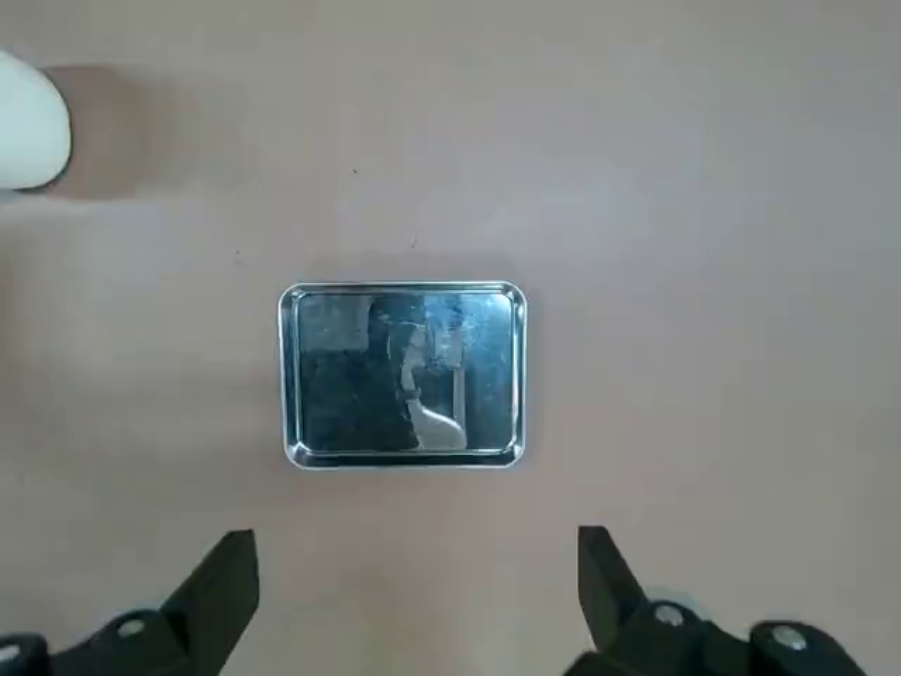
the metal tray, width
Tell me briefly.
Answer:
The metal tray is approximately 26.9 centimeters in width.
depth of the metal tray
Tell me briefly.
Answer:
The metal tray sits 60.3 centimeters from the camera.
